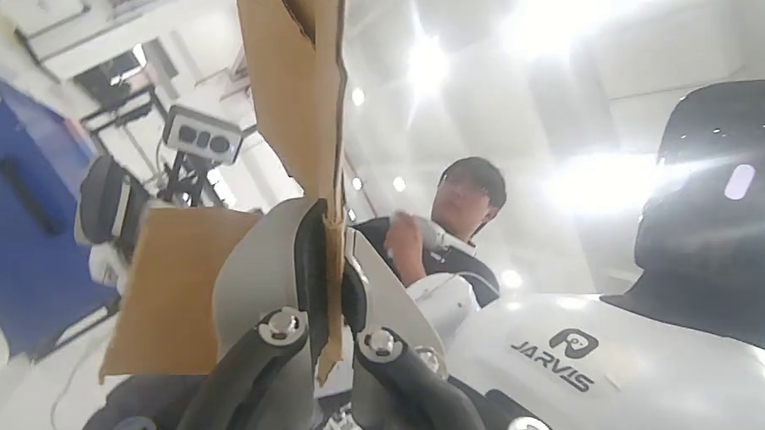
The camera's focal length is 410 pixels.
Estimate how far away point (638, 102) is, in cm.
424.5
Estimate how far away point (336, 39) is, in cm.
10.3
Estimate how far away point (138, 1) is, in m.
5.190
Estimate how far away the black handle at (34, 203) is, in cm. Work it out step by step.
True size ≈ 14.0 cm
Opposite edges: (2, 158), (56, 235)
Size in pixels = √((56 - 2)² + (235 - 158)²) = 94 px
Distance from the camera = focal length · true size / size in pixels = 410 · 14.0 / 94 = 61.1 cm
